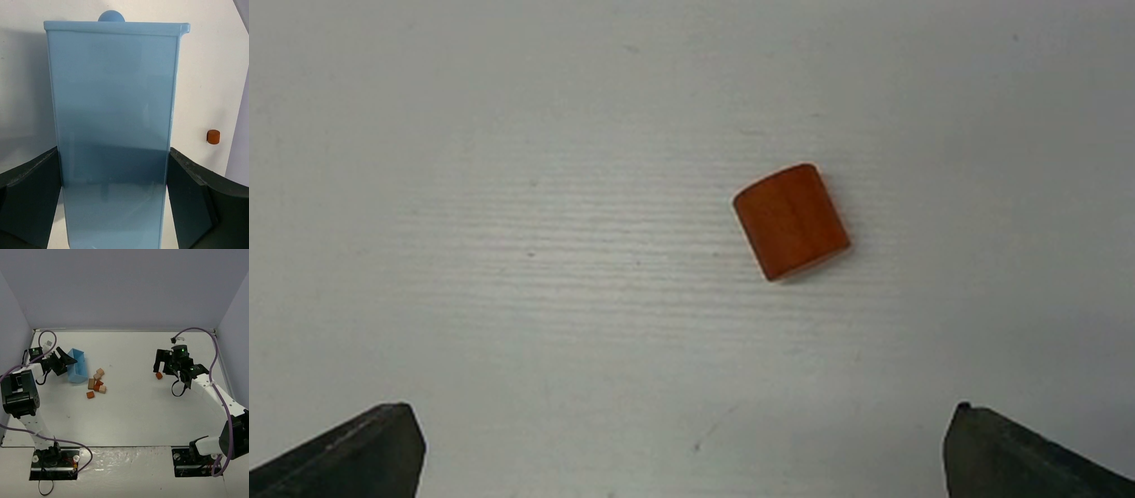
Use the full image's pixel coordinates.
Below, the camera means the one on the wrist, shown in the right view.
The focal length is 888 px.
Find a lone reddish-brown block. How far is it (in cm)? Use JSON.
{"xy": [790, 221], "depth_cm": 27.3}
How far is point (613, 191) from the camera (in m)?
0.312
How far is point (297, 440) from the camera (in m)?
0.339
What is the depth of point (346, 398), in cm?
33.4
